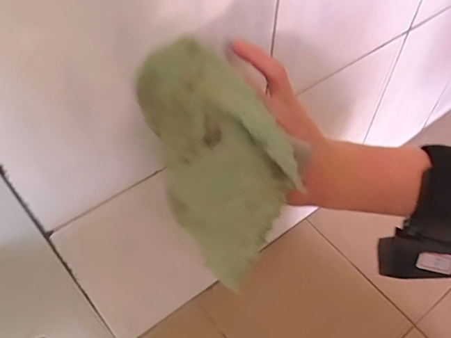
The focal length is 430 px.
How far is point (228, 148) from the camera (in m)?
0.265
